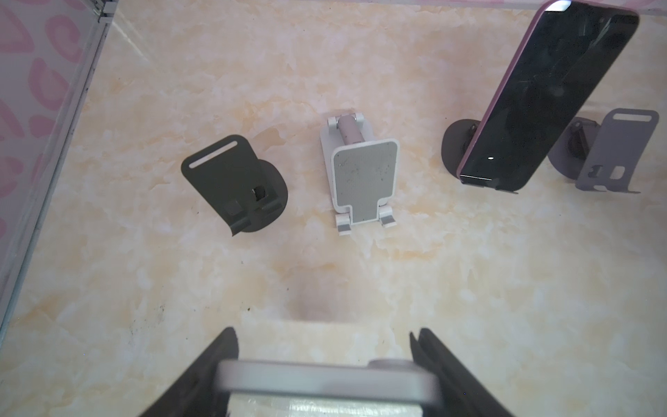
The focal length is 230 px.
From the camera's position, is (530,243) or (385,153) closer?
(385,153)

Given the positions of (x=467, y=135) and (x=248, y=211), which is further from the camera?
(x=467, y=135)

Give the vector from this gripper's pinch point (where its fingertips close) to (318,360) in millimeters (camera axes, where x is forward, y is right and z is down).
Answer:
(151, -6, 98)

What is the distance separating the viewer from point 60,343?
9.95 inches

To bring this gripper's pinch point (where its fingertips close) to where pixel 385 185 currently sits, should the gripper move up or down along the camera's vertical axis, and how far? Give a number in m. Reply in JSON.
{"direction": "up", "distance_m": 0.073}

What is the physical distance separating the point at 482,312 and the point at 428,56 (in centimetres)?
31.6

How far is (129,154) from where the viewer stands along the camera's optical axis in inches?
11.90

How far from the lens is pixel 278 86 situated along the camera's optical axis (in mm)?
322

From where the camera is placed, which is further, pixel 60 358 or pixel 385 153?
pixel 60 358

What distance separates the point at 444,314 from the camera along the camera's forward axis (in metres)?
0.253

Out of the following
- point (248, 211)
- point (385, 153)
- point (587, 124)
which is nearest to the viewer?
point (385, 153)

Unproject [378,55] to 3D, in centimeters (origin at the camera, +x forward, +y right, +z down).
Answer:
(33.1, 7.6, -20.3)

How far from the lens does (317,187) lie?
288mm

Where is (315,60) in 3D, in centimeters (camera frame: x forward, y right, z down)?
(33.1, -1.3, -19.5)

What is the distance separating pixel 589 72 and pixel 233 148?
29.4cm

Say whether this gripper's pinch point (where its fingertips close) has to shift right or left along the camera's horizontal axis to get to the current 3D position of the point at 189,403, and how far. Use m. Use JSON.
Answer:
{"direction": "left", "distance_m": 0.035}

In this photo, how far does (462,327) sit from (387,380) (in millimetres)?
227

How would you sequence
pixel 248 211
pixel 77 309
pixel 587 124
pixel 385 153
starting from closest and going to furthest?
pixel 385 153 → pixel 248 211 → pixel 77 309 → pixel 587 124

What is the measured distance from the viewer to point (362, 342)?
0.816ft

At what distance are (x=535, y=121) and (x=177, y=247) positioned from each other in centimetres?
38.9

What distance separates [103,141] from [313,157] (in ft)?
0.910

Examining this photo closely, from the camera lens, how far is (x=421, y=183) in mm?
287

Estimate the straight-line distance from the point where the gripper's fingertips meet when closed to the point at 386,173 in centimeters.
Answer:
17.2

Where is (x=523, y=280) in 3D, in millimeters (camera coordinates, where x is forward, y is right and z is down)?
(260, 222, 75)

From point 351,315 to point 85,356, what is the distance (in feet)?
0.946

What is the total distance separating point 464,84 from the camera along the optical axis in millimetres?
318

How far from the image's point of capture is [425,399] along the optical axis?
0.073 metres
